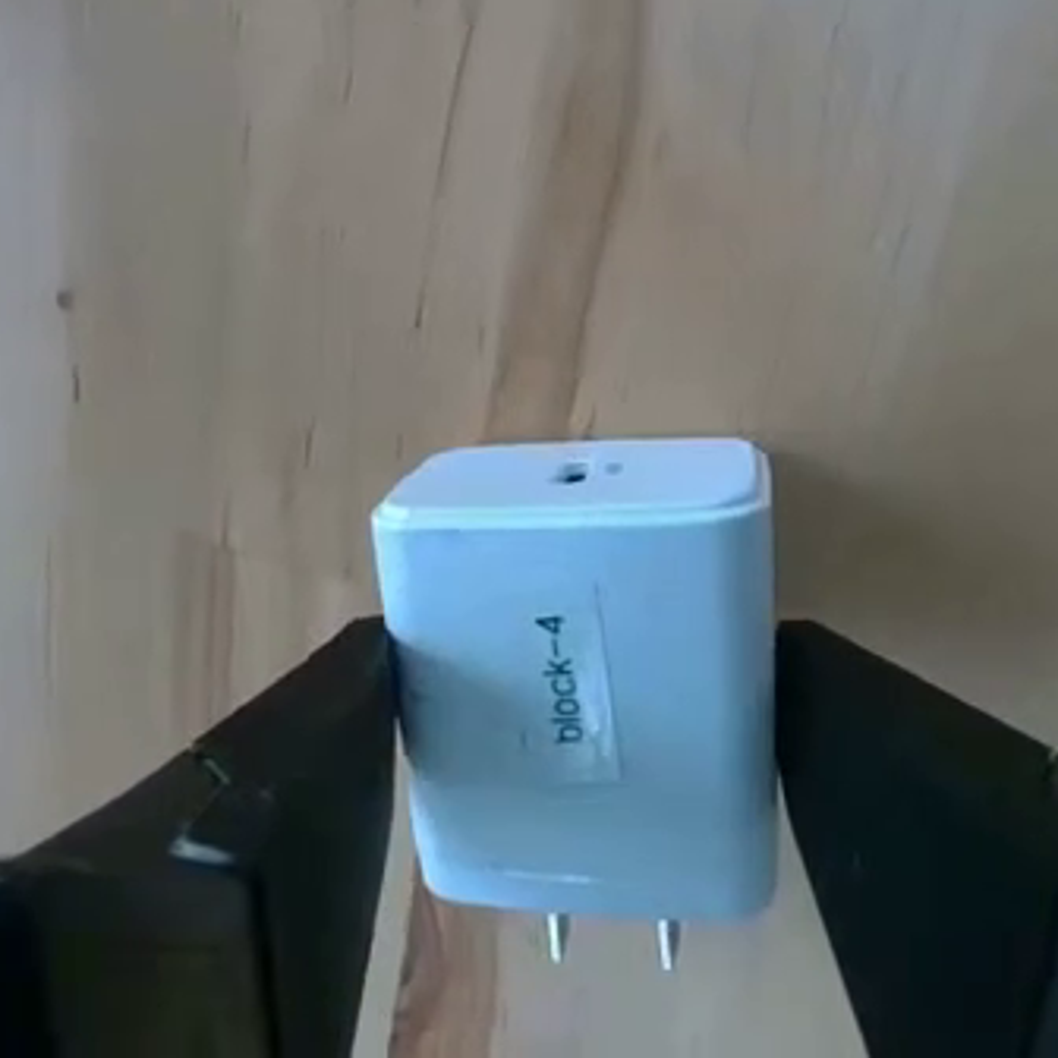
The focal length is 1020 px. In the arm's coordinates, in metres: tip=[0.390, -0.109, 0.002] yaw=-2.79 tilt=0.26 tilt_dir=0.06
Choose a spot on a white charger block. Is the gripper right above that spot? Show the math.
White charger block: pixel (584, 681)
Where the gripper would land: (612, 677)
Error right in the image ≈ -0.001 m
Error up in the image ≈ 0.007 m
Image right, in the arm's axes = (cos(yaw), sin(yaw)) = (cos(-2.79), sin(-2.79)) = (-0.939, -0.344)
Image up, in the arm's axes = (-sin(yaw), cos(yaw)) = (0.344, -0.939)
Move = error right × image right + error up × image up = -0.001 × (-0.939, -0.344) + 0.007 × (0.344, -0.939) = (0.003, -0.006) m
Goal = tip + move = (0.390, -0.109) + (0.003, -0.006) = (0.393, -0.115) m
Length of the move = √(0.003² + (-0.006)²) = 0.007 m
Lined up (within 0.02 m)? 0.007 < 0.02, so yes
